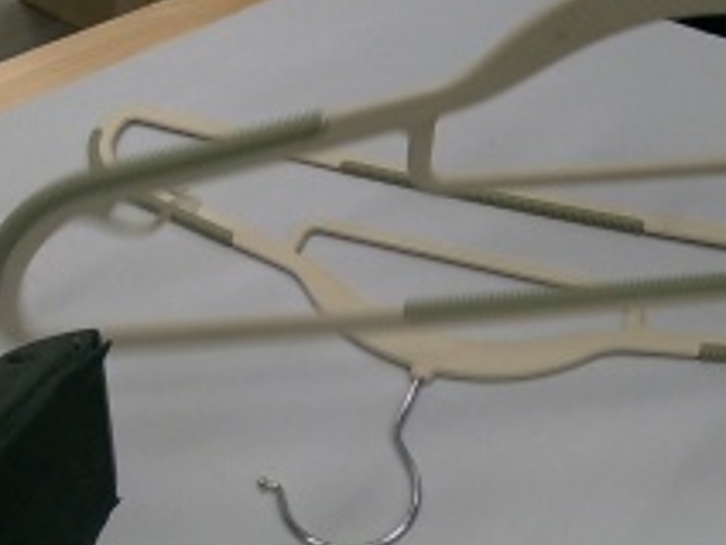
How far is the surface at (x=570, y=502) from me, looking through this camera?
[a] 241 millimeters
[b] 1942 millimeters
[c] 969 millimeters
[d] 484 millimeters
a
What distance separates the surface at (x=42, y=426) from the surface at (x=470, y=190)?
[a] 304 millimeters
[b] 526 millimeters
[c] 910 millimeters
a
What's the camera depth reading for the surface at (x=42, y=426)?
[a] 205 millimeters
[b] 76 millimeters
[c] 125 millimeters
[d] 47 millimeters
b
How far off is the surface at (x=405, y=265) from whoever took this picture?
[a] 71 millimeters
[b] 152 millimeters
[c] 327 millimeters
[d] 702 millimeters
c
What's the as-the-crow-flies distance from the surface at (x=429, y=502) to the surface at (x=405, y=265)?
[a] 116 millimeters
[b] 83 millimeters
[c] 163 millimeters
a
Distance of the surface at (x=470, y=190) from the lens?
[a] 192 millimeters
[b] 363 millimeters
b
Q: distance between the surface at (x=570, y=502) and the surface at (x=652, y=118)?
[a] 528 millimeters
[b] 258 millimeters
b
